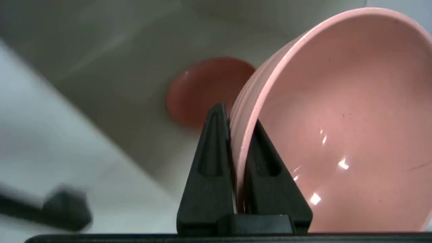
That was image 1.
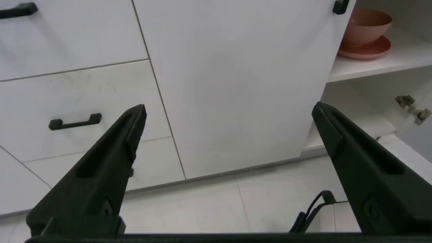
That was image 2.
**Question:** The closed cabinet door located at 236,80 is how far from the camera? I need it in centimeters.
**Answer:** 45.7 cm

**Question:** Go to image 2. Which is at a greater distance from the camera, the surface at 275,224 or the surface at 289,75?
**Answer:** the surface at 275,224

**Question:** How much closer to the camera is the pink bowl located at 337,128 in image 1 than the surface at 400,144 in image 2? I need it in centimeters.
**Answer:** 64.6 cm

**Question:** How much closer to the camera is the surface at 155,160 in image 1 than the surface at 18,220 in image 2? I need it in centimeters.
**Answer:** 39.5 cm

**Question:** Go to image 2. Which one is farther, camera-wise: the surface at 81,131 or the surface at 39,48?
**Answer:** the surface at 81,131

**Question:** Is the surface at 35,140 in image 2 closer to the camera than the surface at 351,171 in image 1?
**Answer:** no

